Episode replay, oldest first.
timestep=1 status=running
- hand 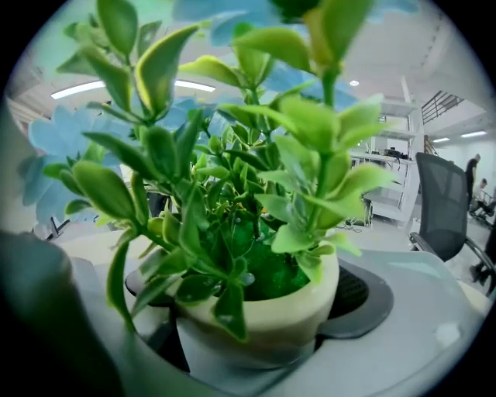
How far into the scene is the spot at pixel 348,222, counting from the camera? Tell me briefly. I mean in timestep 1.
Approximately 1.35 meters.
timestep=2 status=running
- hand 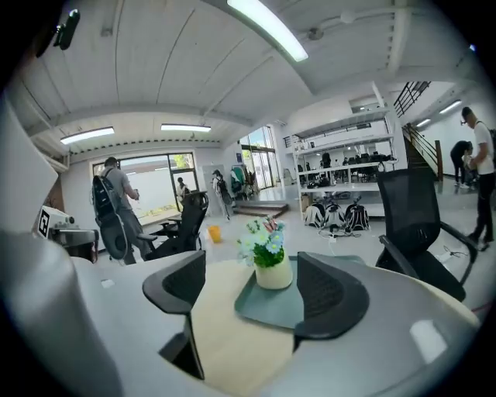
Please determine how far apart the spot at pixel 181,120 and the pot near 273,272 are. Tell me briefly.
About 3.52 meters, straight-line.
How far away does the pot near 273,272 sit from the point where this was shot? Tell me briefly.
Depth: 0.25 meters.
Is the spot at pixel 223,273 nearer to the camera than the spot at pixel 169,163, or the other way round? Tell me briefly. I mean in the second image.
The spot at pixel 223,273, it seems.
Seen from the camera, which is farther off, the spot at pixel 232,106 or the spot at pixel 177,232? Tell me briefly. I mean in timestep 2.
The spot at pixel 232,106, by depth.
